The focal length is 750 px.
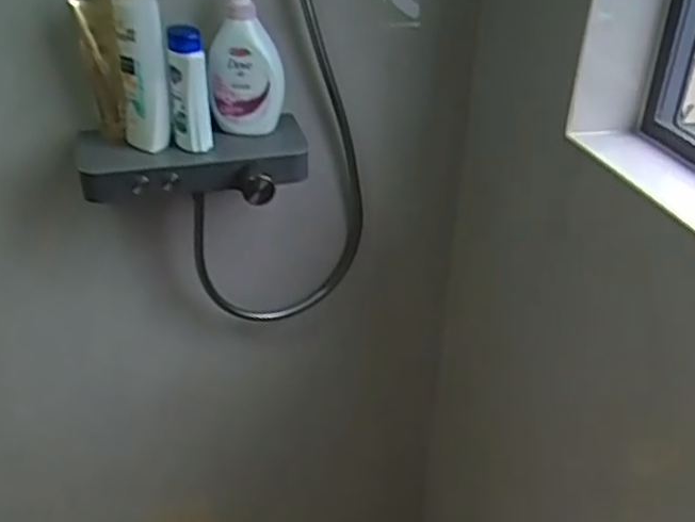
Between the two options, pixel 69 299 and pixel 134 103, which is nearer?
pixel 134 103

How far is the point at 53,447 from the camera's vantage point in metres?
1.298

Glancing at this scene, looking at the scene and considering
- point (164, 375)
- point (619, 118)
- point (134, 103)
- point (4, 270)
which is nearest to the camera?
point (134, 103)

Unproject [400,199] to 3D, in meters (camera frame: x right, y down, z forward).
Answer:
(0.095, -0.110, 1.337)

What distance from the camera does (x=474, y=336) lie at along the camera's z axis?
139.0 cm

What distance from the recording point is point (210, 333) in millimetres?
1236

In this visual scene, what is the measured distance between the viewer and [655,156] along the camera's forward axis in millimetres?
881

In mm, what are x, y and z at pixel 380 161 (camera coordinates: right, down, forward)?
(55, -167, 1249)

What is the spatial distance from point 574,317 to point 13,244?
96.7 cm

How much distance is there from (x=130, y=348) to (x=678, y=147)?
865 millimetres

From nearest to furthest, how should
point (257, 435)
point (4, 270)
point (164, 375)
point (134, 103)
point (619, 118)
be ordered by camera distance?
point (134, 103) < point (4, 270) < point (164, 375) < point (257, 435) < point (619, 118)

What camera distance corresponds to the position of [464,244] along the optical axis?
1441 mm

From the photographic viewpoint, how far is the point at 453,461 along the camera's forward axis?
1494 millimetres

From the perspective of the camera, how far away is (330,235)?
1125 mm

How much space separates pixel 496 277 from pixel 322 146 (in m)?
0.557

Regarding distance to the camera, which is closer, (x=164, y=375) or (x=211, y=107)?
(x=211, y=107)

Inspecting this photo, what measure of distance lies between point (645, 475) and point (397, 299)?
60.4 cm

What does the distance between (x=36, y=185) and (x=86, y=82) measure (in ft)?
0.493

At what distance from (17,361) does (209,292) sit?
330 millimetres

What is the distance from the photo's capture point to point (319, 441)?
1.435 metres

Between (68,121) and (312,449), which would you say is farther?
(312,449)

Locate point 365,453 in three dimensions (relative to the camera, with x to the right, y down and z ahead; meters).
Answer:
(0.035, 0.378, 1.472)

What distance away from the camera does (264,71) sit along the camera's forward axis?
98.8cm
